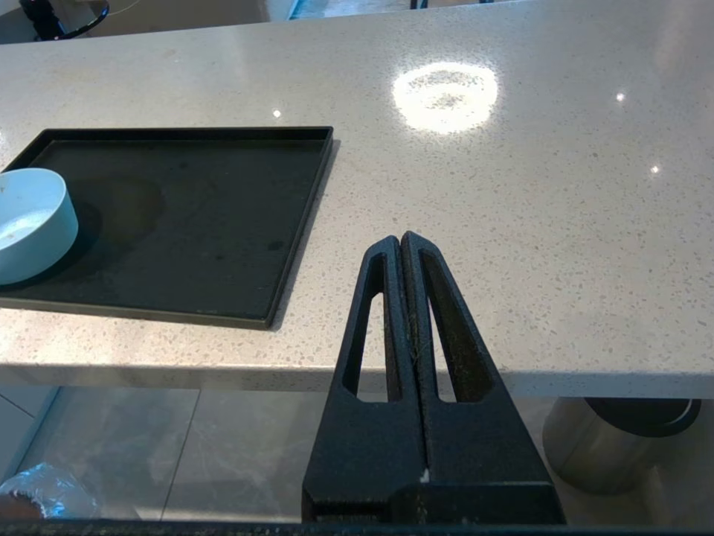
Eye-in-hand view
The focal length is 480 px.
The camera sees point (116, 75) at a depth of 66.7 cm.
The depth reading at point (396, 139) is 49.5 cm.
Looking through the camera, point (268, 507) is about 103.0 cm away.
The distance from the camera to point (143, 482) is 109.6 cm.
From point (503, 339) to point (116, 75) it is 63.7 cm.
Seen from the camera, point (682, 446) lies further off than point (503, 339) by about 55.9 cm.
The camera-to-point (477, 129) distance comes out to 49.1 cm.
